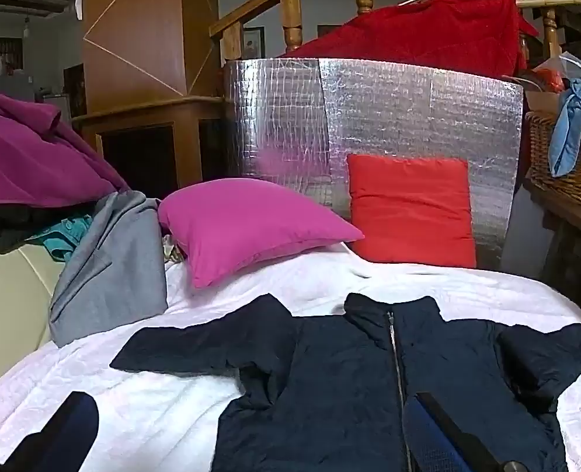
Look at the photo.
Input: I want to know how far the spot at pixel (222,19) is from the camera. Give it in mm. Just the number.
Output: 1084
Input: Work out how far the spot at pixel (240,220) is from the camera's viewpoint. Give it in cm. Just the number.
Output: 72.0
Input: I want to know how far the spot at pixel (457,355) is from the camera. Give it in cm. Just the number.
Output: 51.1
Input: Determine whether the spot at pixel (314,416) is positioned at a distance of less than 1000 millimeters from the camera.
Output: yes
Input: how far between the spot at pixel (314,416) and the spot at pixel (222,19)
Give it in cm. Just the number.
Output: 122.7
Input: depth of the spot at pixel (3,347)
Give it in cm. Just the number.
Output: 46.4
